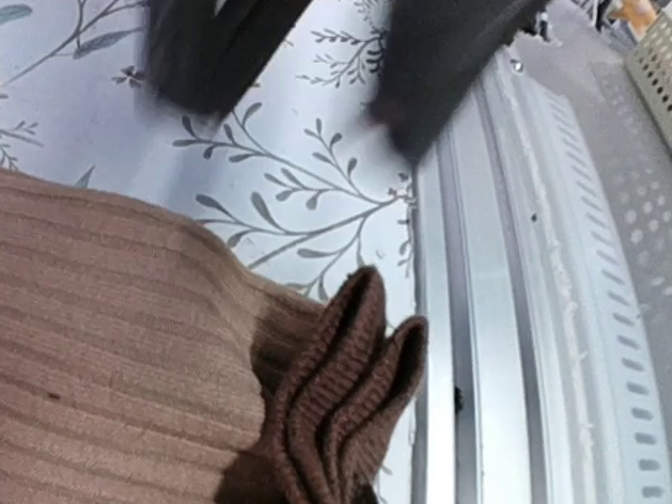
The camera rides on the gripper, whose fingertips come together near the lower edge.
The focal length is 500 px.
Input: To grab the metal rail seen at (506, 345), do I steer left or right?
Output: Right.
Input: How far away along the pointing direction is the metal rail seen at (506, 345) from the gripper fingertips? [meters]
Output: Approx. 0.062 m.
